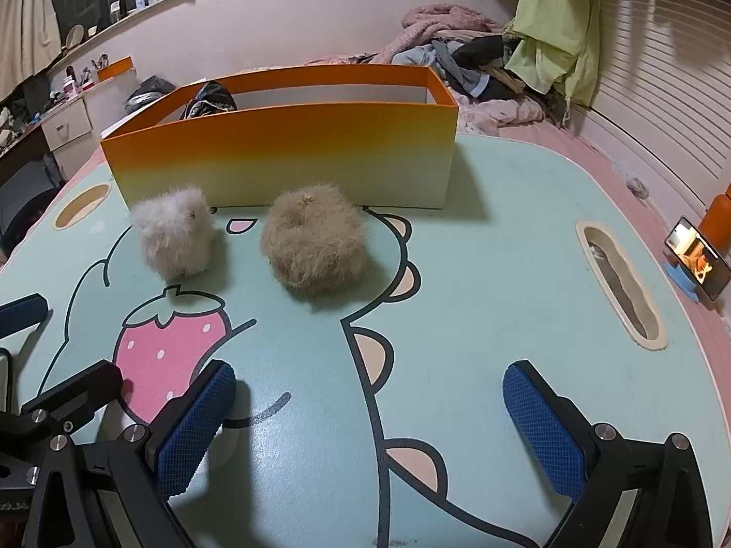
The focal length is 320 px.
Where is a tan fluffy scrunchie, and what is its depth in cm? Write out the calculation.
Position in the image: (315, 245)
Endpoints: (265, 256), (364, 221)
Span in pixels = √((364 - 265)² + (256 - 221)²) = 105 px
Physical span ≈ 4.5 cm
Distance = focal length · physical span / span in pixels = 320 · 4.5 / 105 = 13.7 cm
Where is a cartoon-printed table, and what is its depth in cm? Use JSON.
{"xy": [499, 263], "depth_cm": 16.1}
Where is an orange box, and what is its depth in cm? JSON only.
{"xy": [287, 160], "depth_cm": 16.9}
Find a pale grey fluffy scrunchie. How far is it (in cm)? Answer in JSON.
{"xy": [176, 232], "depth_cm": 12.5}
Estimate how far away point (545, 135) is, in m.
0.751
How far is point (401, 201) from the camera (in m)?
0.189
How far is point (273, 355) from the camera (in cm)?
12.3
